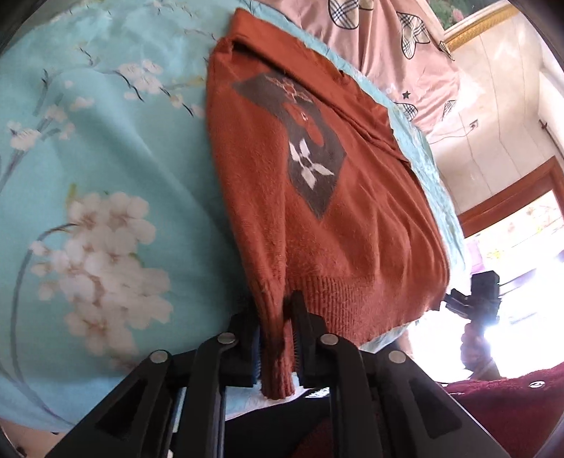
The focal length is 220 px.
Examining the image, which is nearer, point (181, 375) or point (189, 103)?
point (181, 375)

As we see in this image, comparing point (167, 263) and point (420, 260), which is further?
point (420, 260)

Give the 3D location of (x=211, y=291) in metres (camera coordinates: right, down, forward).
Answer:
(-0.036, 0.031, 0.105)

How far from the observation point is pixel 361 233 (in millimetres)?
196

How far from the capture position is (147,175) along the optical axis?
0.347 ft

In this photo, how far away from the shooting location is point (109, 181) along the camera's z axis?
0.090m

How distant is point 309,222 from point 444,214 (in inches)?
25.28

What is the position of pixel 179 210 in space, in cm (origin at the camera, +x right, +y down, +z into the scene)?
(-5.5, -1.0, 11.1)

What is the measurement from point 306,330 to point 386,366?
35 mm

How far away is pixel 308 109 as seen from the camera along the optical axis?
0.859ft

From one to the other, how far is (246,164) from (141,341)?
0.115 metres

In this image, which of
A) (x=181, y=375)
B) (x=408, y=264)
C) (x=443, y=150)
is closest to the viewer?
(x=181, y=375)

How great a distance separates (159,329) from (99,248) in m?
0.047

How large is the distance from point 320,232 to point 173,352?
0.127 metres

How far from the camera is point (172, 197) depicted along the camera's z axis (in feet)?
0.364

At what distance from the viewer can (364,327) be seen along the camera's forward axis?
16.2cm

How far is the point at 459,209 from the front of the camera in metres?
1.733

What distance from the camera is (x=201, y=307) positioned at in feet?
0.323

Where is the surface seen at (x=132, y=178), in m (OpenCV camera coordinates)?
(-0.081, -0.029, 0.100)

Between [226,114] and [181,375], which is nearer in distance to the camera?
[181,375]

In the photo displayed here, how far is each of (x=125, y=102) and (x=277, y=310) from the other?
17.4cm

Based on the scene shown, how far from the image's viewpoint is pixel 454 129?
118.9cm

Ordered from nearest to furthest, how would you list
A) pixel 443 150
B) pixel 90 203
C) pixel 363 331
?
pixel 90 203
pixel 363 331
pixel 443 150
